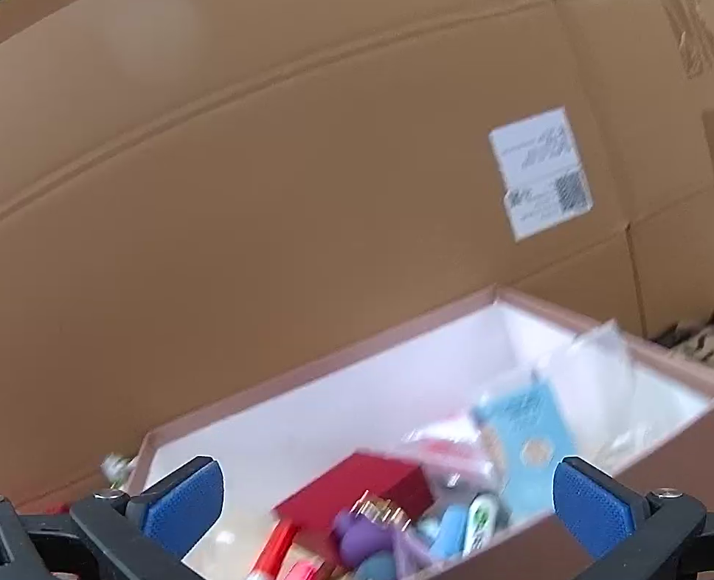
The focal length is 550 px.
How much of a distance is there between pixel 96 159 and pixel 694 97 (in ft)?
1.782

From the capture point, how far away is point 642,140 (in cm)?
44.9

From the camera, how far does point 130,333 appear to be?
0.392 meters

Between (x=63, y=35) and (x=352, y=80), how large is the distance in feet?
0.753

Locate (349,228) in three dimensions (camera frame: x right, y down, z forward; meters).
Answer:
(-0.006, -0.046, 0.411)

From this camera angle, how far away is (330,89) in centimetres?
39.0

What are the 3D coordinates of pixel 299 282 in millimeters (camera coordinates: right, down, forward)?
(-43, -5, 411)

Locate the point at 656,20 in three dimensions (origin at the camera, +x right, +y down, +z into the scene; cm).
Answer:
(28.5, -27.0, 43.5)

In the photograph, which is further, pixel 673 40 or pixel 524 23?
pixel 673 40

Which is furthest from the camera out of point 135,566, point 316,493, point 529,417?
point 316,493

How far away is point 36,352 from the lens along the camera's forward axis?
1.242 feet

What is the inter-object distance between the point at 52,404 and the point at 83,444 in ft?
0.136

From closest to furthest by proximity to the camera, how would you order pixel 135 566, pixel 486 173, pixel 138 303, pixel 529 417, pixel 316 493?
pixel 135 566, pixel 529 417, pixel 316 493, pixel 138 303, pixel 486 173

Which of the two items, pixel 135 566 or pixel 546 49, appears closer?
pixel 135 566

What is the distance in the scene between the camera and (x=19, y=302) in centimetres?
37.0

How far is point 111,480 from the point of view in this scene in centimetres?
38.9

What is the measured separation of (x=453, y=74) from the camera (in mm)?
405

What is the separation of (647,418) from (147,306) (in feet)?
1.122

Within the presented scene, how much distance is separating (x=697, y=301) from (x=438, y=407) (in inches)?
12.03

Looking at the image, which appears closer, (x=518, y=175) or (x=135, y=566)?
(x=135, y=566)

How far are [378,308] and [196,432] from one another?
0.564 feet

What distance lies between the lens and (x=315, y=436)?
42.6cm

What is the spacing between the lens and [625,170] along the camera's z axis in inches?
17.70
